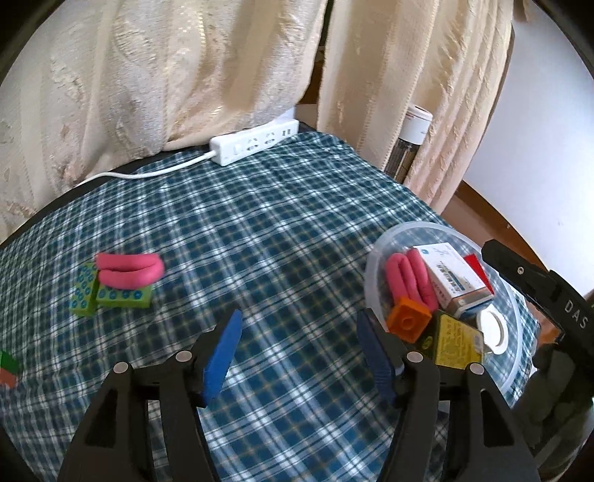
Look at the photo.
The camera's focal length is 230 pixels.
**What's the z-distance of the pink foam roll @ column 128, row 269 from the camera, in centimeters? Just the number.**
17.1

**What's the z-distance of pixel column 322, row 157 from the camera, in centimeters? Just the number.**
39.3

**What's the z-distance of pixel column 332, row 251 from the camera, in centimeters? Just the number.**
24.5

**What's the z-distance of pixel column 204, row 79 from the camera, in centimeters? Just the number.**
29.7

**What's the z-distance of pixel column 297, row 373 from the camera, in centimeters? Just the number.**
16.1

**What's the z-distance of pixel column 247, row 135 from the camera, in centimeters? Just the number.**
33.2

